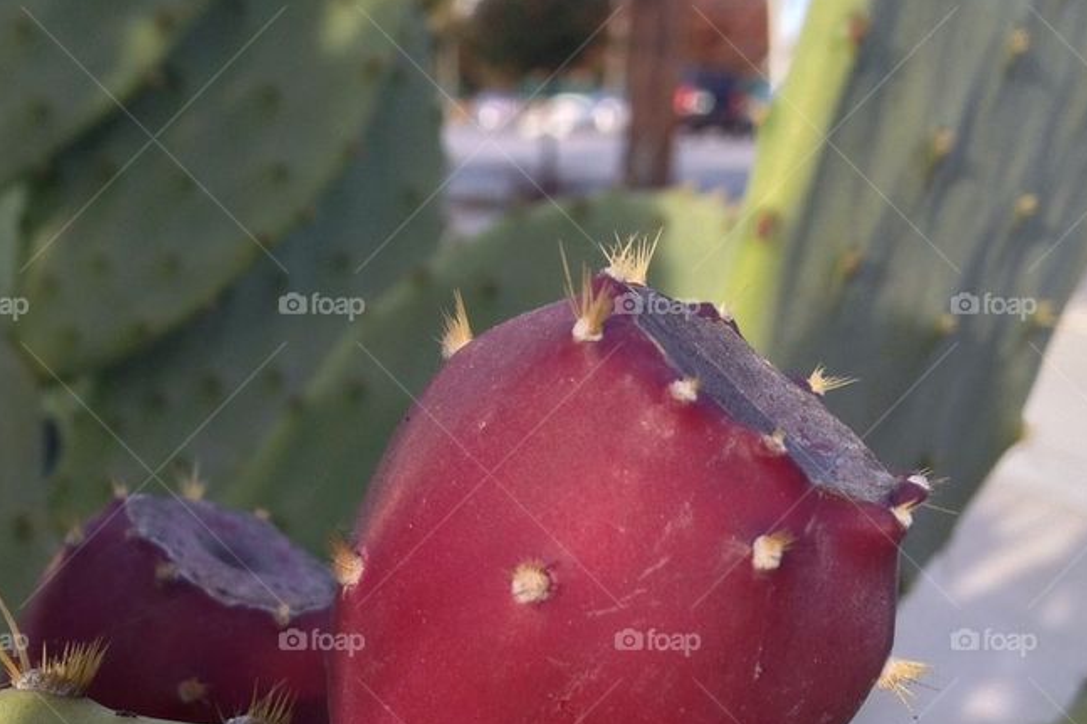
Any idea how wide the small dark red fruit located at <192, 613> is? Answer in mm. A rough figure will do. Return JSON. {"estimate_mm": 40}
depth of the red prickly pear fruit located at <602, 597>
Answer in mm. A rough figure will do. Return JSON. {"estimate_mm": 275}
